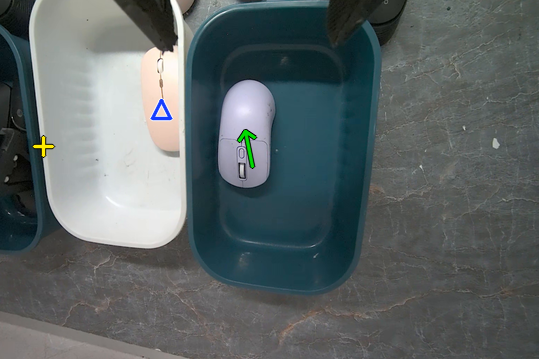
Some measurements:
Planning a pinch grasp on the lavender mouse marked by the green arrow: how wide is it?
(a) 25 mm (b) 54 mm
(b)
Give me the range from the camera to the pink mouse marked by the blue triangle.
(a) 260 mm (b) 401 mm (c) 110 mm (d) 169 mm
(a)
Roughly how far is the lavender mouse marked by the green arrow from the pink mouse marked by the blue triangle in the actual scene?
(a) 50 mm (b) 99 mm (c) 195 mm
(b)
